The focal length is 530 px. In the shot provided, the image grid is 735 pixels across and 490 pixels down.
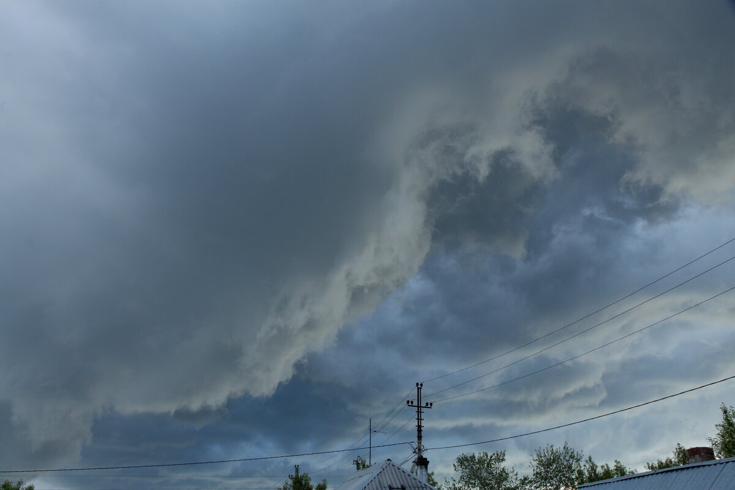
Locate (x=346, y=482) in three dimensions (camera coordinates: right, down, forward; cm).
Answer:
(-186, 2087, 4638)

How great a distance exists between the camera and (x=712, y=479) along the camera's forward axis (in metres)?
22.2

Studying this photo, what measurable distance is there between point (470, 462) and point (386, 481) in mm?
36272

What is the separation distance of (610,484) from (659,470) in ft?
12.8

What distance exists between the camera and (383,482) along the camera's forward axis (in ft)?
120

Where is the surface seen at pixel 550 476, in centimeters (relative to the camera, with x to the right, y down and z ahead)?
(2369, 2994, 6812)

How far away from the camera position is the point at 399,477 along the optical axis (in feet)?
123

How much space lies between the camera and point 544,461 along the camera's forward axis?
69312 millimetres

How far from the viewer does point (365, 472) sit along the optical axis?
42.2 meters

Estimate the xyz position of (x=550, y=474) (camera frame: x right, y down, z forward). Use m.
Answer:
(23.63, 29.73, 68.19)

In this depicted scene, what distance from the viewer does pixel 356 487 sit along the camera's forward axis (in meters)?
38.0

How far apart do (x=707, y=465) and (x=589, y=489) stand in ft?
31.1

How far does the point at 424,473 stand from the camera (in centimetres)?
4488

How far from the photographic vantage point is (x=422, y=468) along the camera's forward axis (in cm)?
4478

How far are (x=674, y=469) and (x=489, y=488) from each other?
46204 millimetres

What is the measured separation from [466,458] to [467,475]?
7.03 feet

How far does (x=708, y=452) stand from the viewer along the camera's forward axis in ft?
90.8
